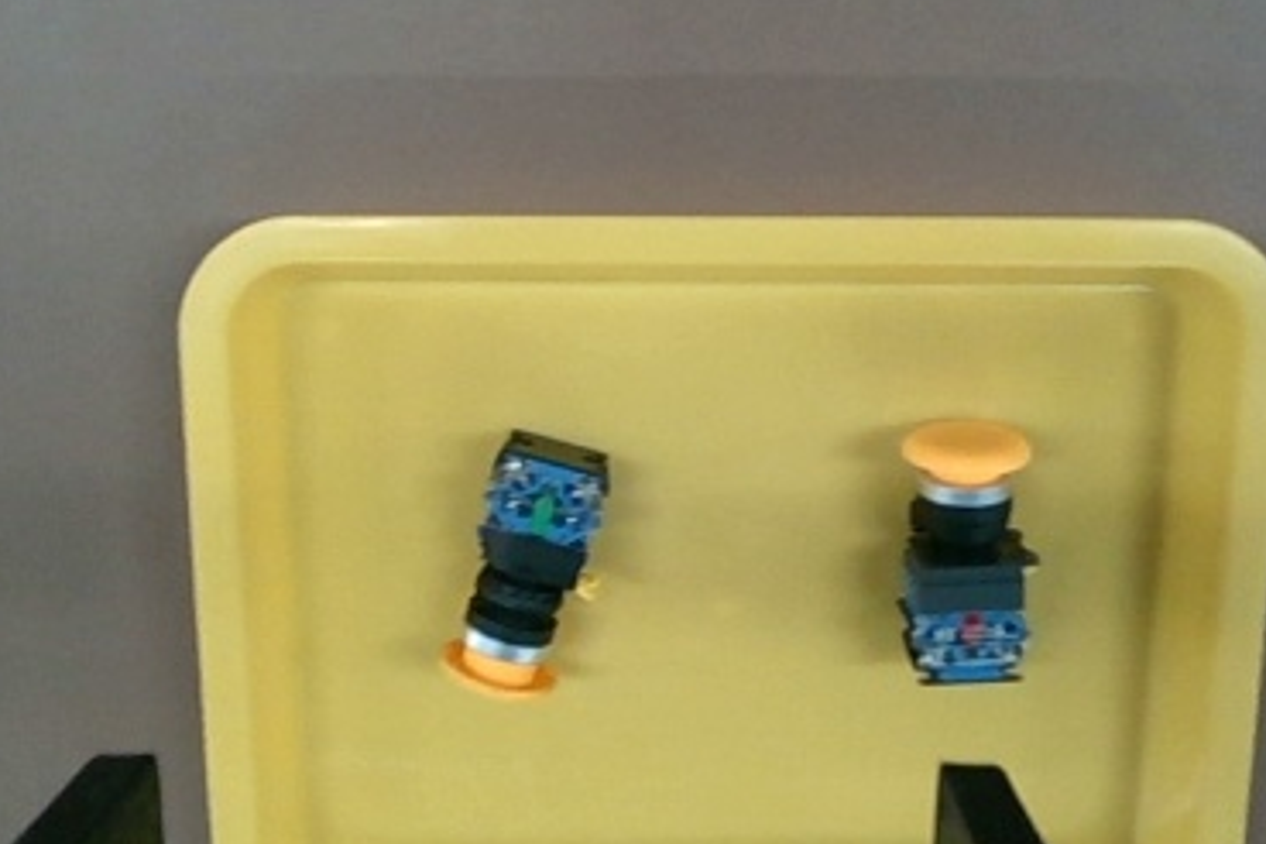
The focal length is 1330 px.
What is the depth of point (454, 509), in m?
0.432
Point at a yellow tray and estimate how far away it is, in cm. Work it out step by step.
Location: (691, 831)
Endpoints: (199, 613), (1262, 619)
Size in the image = √((1262 − 199)² + (619 − 613)²) = 1063 px
Actual size ≈ 33.1 cm
Distance = focal length × actual size / size in the image = 1330 × 33.1 / 1063 = 41.4 cm
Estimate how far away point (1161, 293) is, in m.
0.416
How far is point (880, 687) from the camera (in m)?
0.444
